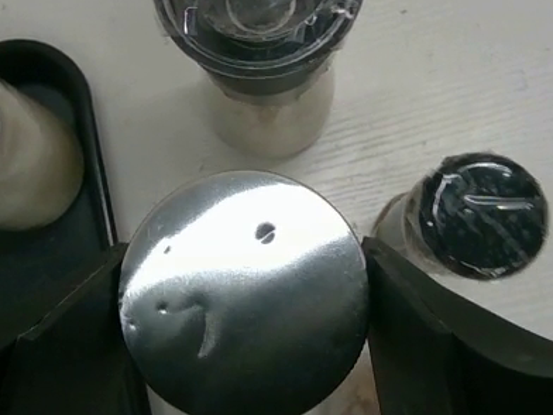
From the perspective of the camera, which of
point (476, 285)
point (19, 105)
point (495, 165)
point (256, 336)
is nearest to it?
point (256, 336)

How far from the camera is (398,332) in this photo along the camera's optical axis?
0.361 feet

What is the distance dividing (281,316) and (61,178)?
0.564 ft

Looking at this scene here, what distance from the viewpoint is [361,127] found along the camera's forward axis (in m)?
0.287

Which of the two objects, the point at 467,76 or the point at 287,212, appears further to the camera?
the point at 467,76

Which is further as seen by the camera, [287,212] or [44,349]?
[287,212]

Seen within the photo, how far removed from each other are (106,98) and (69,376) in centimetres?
21.7

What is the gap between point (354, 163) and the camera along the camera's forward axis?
11.23 inches

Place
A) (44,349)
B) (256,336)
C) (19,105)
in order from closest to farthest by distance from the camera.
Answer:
1. (44,349)
2. (256,336)
3. (19,105)

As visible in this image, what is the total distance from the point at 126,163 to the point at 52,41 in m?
0.080

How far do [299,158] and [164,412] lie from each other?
142 mm

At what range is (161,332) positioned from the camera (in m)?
0.125

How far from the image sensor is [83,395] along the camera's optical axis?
0.106 metres

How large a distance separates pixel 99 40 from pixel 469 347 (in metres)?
0.271

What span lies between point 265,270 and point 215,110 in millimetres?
171

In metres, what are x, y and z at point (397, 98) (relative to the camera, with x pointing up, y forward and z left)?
(0.057, 0.289, -0.063)

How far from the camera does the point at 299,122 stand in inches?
9.70

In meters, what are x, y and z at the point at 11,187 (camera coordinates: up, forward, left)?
(0.008, 0.220, 0.106)

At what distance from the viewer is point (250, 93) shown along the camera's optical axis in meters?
0.186

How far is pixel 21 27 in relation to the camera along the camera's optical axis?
0.966 feet

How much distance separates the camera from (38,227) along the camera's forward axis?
28.0cm

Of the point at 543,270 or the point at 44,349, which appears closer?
the point at 44,349

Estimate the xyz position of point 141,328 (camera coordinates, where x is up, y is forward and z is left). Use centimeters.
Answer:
(-2.7, 12.5, 3.0)
